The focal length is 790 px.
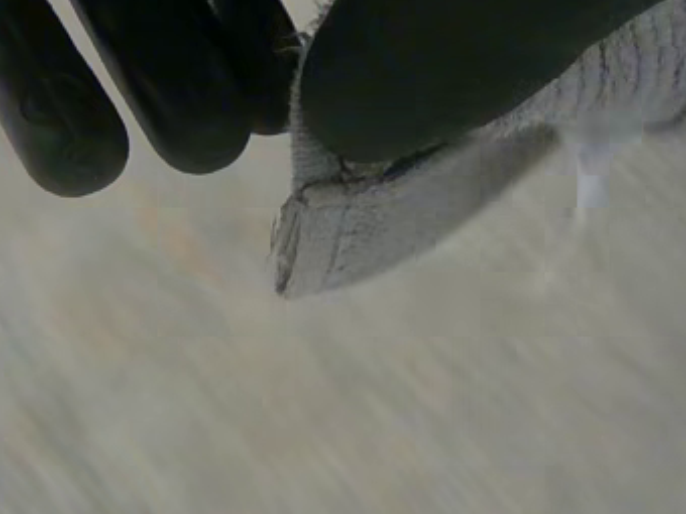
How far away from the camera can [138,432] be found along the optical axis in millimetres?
603

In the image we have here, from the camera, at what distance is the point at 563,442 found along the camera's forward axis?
596 millimetres

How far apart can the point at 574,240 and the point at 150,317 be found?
0.324 meters

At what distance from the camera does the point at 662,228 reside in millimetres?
600

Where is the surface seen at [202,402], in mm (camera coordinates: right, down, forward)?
(-106, 109, 603)

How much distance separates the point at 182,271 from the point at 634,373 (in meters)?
0.341

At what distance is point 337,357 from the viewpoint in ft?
1.974

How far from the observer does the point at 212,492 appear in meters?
0.601

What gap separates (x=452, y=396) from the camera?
0.599 m

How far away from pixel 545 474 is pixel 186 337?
0.280 metres

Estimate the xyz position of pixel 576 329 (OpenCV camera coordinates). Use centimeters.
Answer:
(16.9, 5.2, 59.9)

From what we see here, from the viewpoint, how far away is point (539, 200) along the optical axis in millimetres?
603

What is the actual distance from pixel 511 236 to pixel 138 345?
29.4cm

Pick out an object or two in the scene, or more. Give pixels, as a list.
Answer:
- towel (388, 206)

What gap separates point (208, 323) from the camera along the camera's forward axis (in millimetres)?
605
